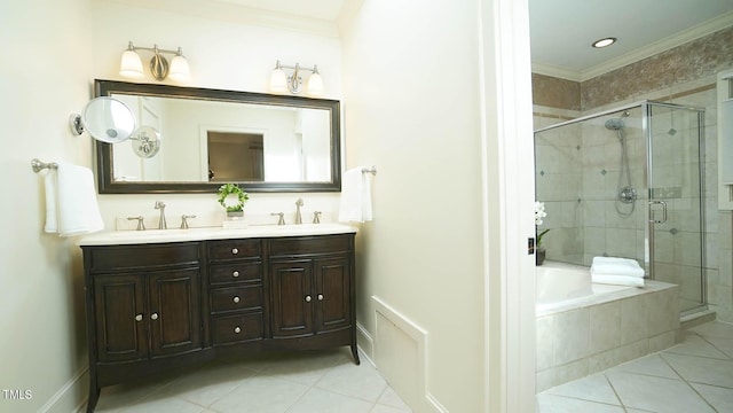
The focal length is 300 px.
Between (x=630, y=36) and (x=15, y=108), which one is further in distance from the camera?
(x=630, y=36)

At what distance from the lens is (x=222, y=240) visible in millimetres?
1723

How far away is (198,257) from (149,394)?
0.81 m

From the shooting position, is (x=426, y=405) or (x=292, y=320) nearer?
(x=426, y=405)

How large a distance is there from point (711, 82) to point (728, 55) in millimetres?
185

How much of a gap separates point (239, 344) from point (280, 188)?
42.5 inches

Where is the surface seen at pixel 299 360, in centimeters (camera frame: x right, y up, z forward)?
(-45, -103, 202)

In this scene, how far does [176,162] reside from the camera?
208 cm

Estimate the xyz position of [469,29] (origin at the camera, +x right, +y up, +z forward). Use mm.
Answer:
(367, 634, 1079)

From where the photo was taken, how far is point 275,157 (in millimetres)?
2275

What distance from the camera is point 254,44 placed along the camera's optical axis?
7.32ft

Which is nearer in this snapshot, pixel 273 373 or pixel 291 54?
pixel 273 373

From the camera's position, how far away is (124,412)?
5.03ft

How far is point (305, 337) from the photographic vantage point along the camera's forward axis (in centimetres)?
185

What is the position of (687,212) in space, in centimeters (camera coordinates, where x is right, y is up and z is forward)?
(258, -5, 242)

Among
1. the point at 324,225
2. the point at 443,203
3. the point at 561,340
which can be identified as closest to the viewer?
the point at 443,203

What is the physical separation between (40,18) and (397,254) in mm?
2076

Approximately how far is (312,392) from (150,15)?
2609mm

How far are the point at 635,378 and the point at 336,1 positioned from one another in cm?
299

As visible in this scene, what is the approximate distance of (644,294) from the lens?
6.15ft

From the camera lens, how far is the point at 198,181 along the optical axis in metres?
2.12

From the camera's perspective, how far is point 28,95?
133cm

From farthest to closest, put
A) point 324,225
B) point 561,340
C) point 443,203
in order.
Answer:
point 324,225
point 561,340
point 443,203
